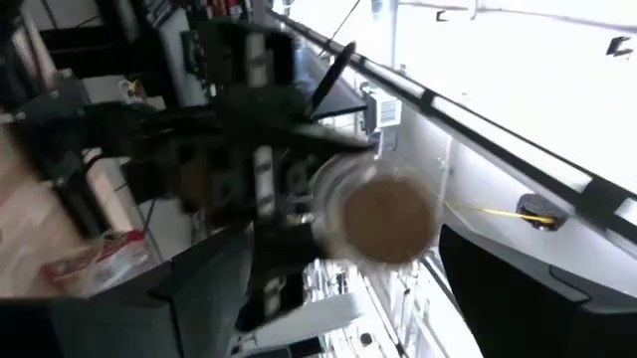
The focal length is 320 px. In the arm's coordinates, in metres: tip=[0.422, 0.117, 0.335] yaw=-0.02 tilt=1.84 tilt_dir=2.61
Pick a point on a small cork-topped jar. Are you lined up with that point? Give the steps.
Small cork-topped jar: at (374, 222)
Where the gripper would land, going straight down: (350, 234)
Gap right in the image ≈ 0.000 m
Gap up in the image ≈ -0.005 m (measured parallel to the ground, though from here the point appears above the landing spot)
Image right, in the arm's axes = (cos(yaw), sin(yaw)) = (cos(-0.02), sin(-0.02)) = (1.000, -0.020)
Image up, in the arm's axes = (-sin(yaw), cos(yaw)) = (0.020, 1.000)
Move = gap right × image right + gap up × image up = 0.000 × (1.000, -0.020) + (-0.005) × (0.020, 1.000) = (0.000, -0.005) m
Goal = tip + move = (0.422, 0.117) + (0.000, -0.005) = (0.422, 0.112) m
Length of the move = √(0.000² + (-0.005)²) = 0.005 m
Lined up (within 0.02 m)? 0.005 < 0.02, so yes
